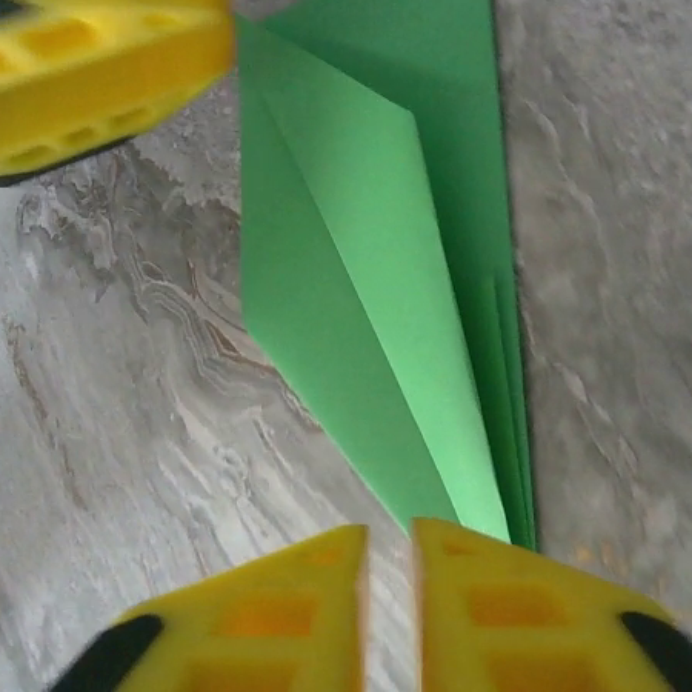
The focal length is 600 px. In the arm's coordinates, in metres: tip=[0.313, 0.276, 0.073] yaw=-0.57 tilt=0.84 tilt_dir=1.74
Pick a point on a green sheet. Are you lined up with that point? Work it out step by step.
Green sheet: at (380, 283)
Going straight down, the gripper lands at: (533, 503)
Gap right in the picture ≈ -0.039 m
Gap up in the picture ≈ 0.056 m
Picture right, in the arm's axes = (cos(yaw), sin(yaw)) = (cos(-0.57), sin(-0.57)) = (0.842, -0.540)
Picture up, in the arm's axes = (-sin(yaw), cos(yaw)) = (0.540, 0.842)
Move = gap right × picture right + gap up × picture up = -0.039 × (0.842, -0.540) + 0.056 × (0.540, 0.842) = (-0.003, 0.068) m
Target = tip + move = (0.313, 0.276) + (-0.003, 0.068) = (0.310, 0.344) m
Length of the move = √((-0.003)² + 0.068²) = 0.068 m
Lined up (within 0.02 m)? 0.068 ≥ 0.02, so no
